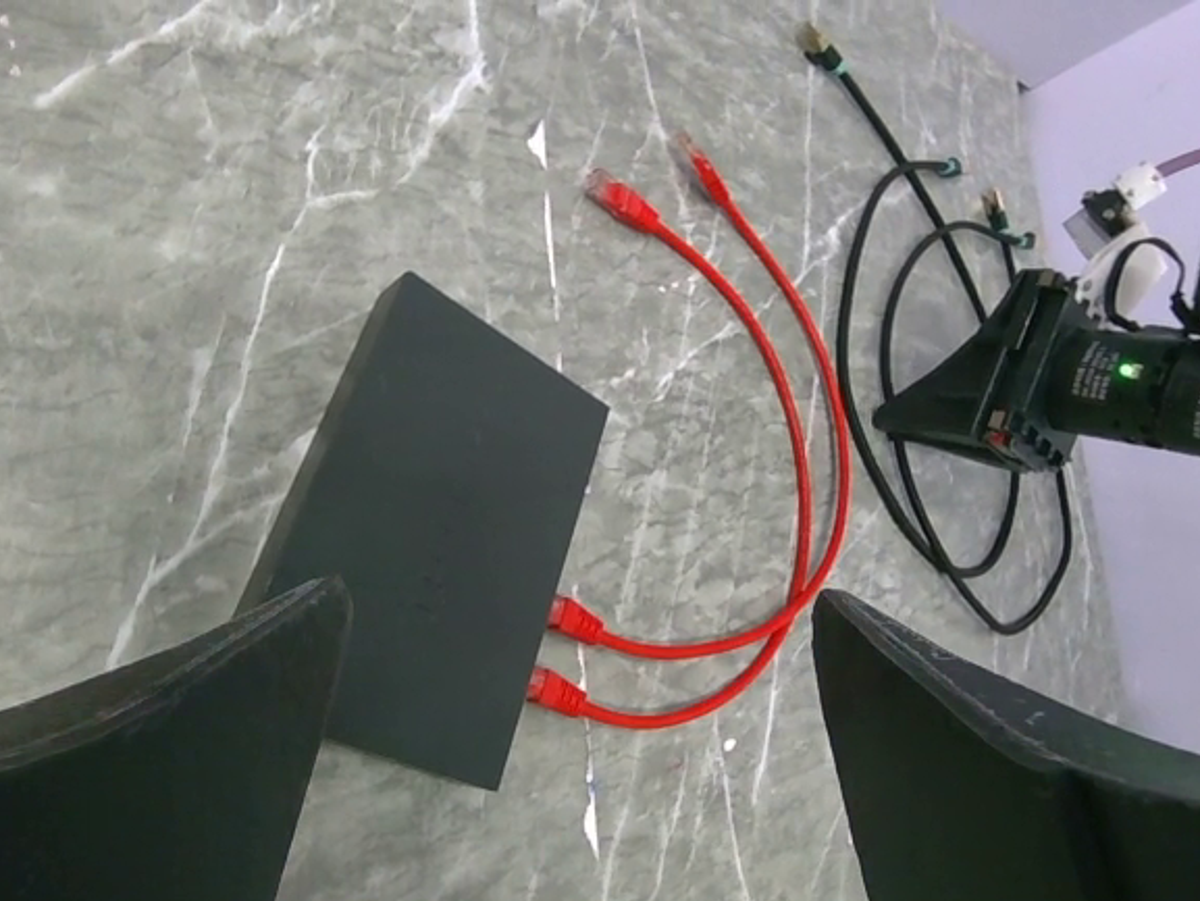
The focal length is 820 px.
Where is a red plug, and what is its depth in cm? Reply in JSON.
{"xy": [622, 202], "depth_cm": 39.1}
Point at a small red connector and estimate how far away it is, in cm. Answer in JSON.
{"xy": [572, 619], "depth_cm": 32.3}
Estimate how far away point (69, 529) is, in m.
0.23
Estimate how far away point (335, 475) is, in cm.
26.0
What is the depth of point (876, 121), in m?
0.58
